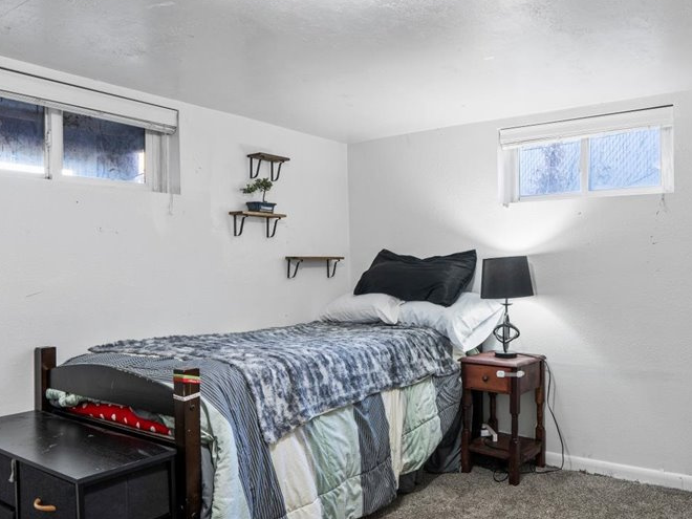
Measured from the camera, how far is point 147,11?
7.63 feet

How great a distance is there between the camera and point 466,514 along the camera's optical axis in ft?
9.31

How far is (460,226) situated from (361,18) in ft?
6.18

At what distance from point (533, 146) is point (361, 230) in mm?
1427

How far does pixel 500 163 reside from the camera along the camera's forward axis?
3669 mm

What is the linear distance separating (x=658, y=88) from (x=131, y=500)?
3.01m

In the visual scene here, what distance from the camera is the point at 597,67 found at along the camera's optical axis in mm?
2658

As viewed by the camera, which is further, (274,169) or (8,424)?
(274,169)

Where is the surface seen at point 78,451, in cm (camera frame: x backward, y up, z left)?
(-225, -66, 90)

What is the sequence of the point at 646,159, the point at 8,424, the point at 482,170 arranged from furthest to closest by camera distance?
the point at 482,170 → the point at 646,159 → the point at 8,424

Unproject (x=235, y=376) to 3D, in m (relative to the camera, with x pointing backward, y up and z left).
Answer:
(-2.38, -0.45, 0.40)

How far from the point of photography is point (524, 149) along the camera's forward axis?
3.69 metres

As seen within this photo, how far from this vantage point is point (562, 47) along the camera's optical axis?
2.44m

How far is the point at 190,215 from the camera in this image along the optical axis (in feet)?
11.7

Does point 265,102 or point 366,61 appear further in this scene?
point 265,102

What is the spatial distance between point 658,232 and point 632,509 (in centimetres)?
145

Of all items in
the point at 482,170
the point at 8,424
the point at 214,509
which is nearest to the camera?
the point at 214,509

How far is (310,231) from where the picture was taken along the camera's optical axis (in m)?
4.26

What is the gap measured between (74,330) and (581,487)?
2.69m

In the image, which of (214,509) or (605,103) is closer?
(214,509)

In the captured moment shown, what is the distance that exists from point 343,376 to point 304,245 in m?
1.61

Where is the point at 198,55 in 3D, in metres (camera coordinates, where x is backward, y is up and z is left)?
(-2.77, 0.89, 0.61)

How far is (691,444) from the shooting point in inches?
115
